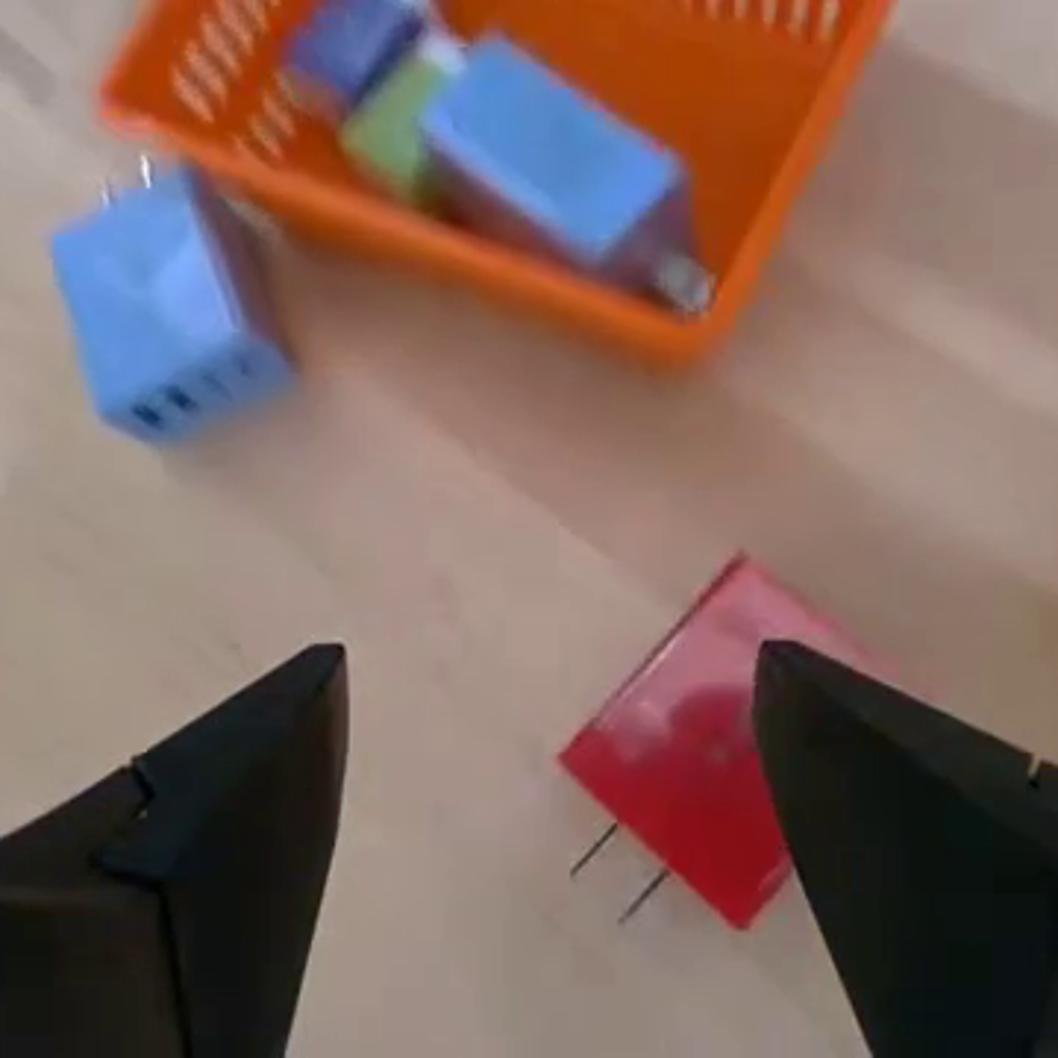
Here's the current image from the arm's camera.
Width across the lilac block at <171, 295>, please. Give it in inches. About 1.8 in.
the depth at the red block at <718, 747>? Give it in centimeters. About 17.9 cm.
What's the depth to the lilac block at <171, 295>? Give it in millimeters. About 235 mm.
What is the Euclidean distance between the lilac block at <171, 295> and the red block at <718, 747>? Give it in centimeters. About 16.5 cm.
